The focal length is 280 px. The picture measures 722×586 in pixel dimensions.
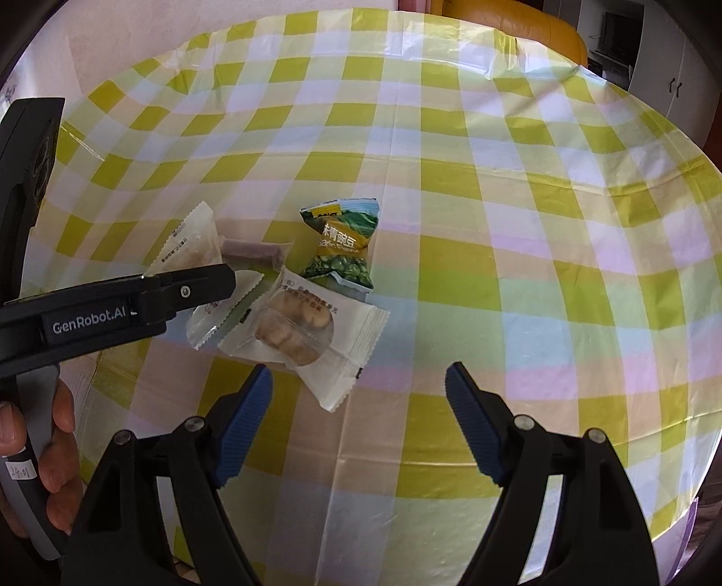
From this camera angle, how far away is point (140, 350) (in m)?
0.15

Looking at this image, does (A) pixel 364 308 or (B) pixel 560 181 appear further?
(B) pixel 560 181

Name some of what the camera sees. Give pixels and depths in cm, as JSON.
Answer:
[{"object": "biscuit packet", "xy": [312, 329], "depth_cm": 13.8}]

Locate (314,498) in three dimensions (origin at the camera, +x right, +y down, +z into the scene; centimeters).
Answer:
(-2.2, 9.8, 10.8)

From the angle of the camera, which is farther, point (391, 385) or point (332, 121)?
point (332, 121)

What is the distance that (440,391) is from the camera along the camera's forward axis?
0.14 meters

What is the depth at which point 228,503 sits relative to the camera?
103 millimetres

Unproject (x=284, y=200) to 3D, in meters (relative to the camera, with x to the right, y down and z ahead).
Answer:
(-0.063, -0.081, 0.218)

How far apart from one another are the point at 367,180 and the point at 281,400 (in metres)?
0.19

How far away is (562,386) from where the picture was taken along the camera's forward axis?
0.434 ft

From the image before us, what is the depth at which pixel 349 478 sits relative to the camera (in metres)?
0.11

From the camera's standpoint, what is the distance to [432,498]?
107 mm

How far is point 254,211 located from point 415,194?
0.14 meters

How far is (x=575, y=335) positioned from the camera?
0.490 feet

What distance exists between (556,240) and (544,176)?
0.09m

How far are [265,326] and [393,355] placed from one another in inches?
2.73

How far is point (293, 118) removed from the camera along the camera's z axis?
296 mm

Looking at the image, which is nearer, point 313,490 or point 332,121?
point 313,490
